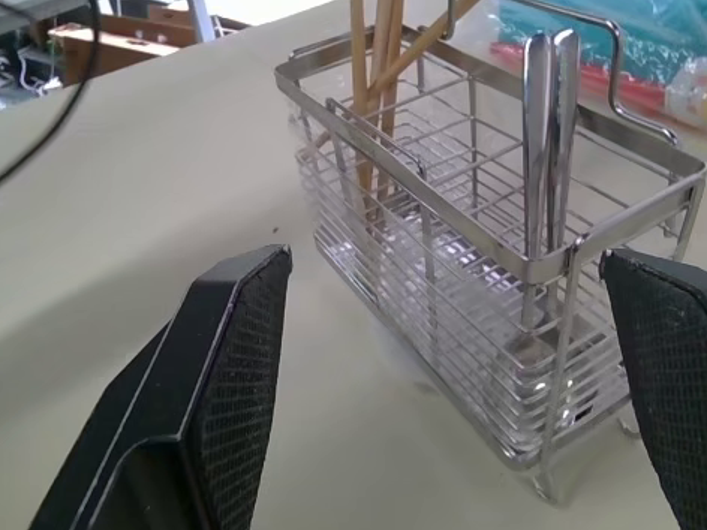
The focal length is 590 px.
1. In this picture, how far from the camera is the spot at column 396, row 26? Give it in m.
about 0.319 m
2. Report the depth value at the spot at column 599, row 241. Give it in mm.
about 185 mm
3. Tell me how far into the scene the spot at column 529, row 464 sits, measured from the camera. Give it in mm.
about 262 mm
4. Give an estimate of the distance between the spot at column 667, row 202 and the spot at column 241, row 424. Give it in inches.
about 6.9 in
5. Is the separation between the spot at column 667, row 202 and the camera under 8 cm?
no
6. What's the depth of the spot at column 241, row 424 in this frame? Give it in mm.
about 74 mm
